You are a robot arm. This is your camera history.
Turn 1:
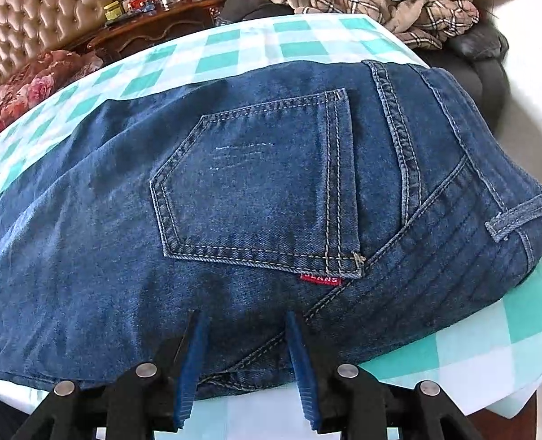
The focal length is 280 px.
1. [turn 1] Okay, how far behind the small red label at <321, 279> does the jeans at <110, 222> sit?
0.048 m
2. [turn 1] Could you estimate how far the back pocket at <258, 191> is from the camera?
0.161 m
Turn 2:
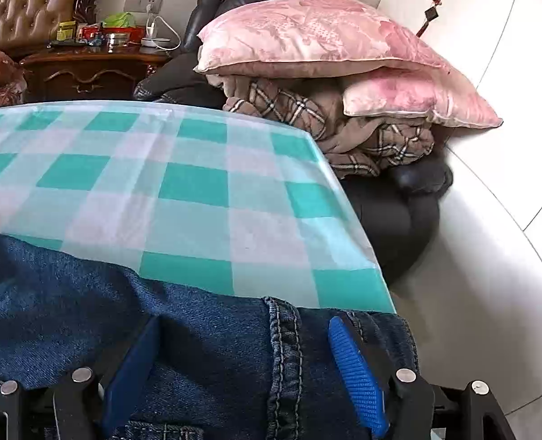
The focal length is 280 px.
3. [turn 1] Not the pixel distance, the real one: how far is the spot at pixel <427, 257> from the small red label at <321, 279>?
0.057 m
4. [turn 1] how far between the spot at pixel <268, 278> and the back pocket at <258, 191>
0.053 m
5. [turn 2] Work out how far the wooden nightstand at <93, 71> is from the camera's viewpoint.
0.707 m
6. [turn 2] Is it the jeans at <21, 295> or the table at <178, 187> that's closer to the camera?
the jeans
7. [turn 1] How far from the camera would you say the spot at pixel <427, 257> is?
0.124 m
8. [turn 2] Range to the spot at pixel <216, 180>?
0.239 m
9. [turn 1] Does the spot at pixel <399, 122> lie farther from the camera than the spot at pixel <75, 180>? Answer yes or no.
no
